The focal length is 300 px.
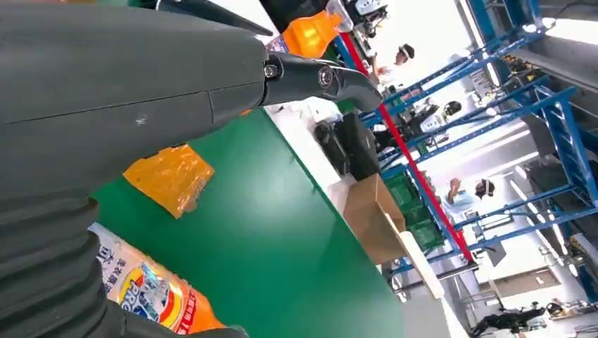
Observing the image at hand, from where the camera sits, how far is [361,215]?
37.63 inches

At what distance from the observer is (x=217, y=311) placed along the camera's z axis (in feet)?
1.352

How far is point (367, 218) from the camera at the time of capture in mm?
952
